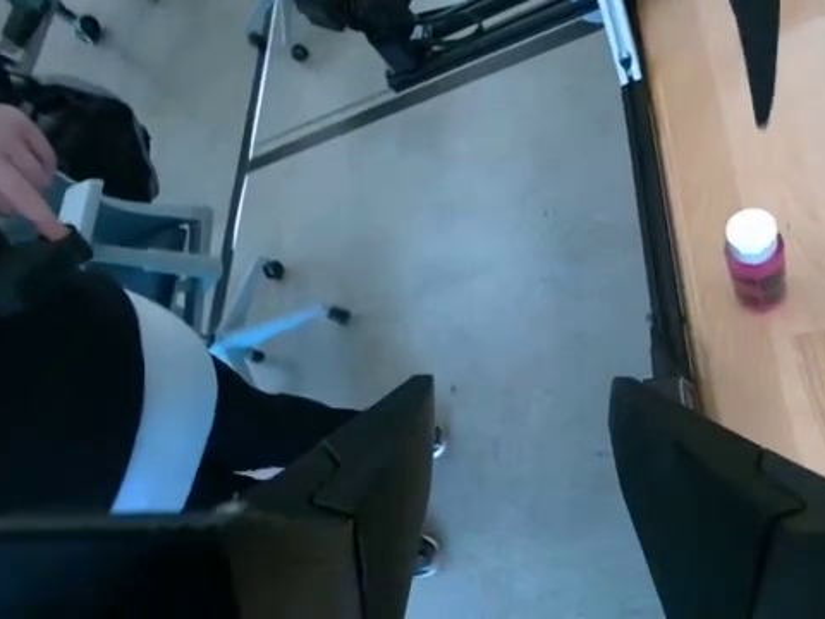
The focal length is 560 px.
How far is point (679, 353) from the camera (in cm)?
40.8
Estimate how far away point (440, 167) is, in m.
1.786
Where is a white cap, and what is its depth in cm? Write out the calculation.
Position in the image: (750, 226)
Opposite edges: (751, 208), (751, 263)
Size in the image = 263 - 208 = 55 px
True size ~ 3.2 cm
Distance from the camera = focal length * true size / size in the image = 560 * 3.2 / 55 = 32.6 cm
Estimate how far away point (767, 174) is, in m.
0.428
